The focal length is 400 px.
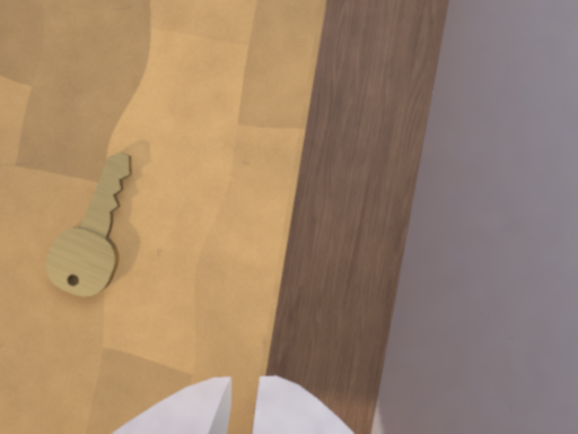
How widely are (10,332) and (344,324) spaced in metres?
0.81

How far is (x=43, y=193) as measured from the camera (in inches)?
5.24

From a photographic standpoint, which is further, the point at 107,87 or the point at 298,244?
the point at 298,244

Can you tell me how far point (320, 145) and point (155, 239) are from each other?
2.467 ft

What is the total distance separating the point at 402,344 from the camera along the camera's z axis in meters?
0.79

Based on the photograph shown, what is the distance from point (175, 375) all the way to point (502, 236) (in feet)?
1.57

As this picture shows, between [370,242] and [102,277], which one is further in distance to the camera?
[370,242]

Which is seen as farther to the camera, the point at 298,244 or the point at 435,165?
the point at 298,244

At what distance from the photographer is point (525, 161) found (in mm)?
481

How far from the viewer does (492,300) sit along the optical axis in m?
0.50

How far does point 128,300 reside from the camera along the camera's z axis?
136 millimetres

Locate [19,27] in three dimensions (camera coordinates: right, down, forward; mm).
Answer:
(-88, -62, 130)

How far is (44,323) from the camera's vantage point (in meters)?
0.14

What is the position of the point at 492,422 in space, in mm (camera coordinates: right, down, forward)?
(236, 238, 462)

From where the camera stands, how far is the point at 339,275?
0.88 metres

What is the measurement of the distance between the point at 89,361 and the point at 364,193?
77.3cm

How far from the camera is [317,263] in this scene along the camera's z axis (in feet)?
2.87
